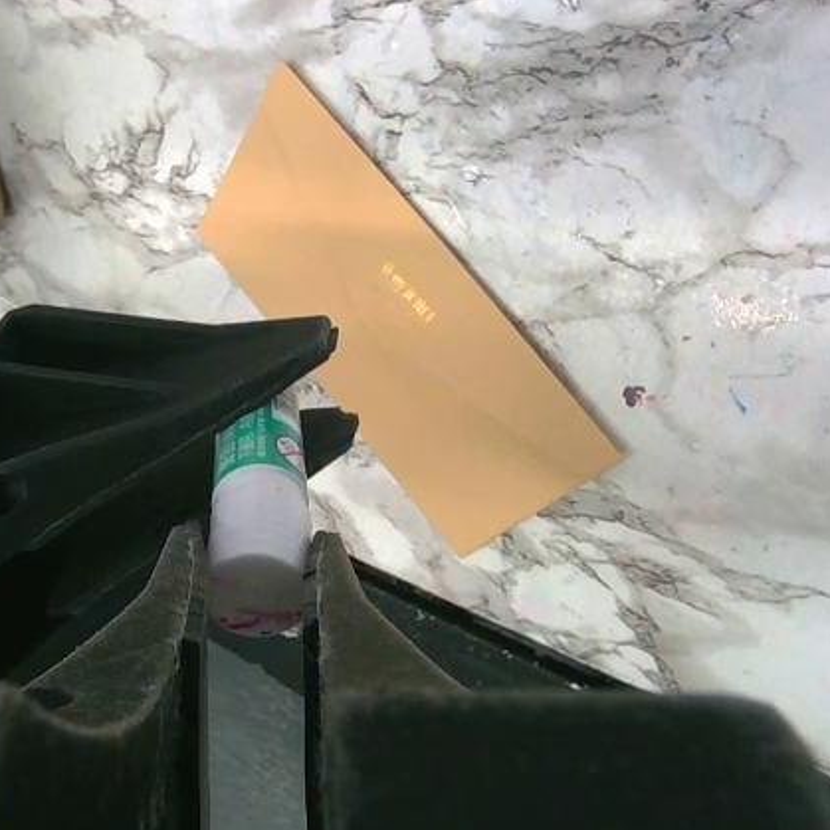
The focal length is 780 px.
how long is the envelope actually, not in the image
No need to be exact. 9 in
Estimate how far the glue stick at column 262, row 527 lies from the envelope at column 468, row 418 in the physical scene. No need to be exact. 9 in
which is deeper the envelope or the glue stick the envelope
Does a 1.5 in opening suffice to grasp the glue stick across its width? yes
